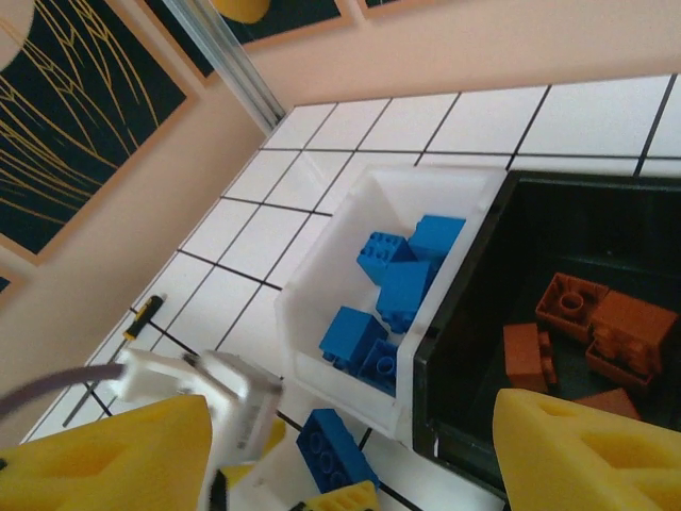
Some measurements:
the spot at (x=361, y=194) or the spot at (x=483, y=364) in front ... the spot at (x=483, y=364)
closer: the spot at (x=518, y=240) or the spot at (x=476, y=51) ... the spot at (x=518, y=240)
the black container at (x=468, y=319) camera range ... 246 mm
distance camera to the spot at (x=301, y=218) ... 492 mm
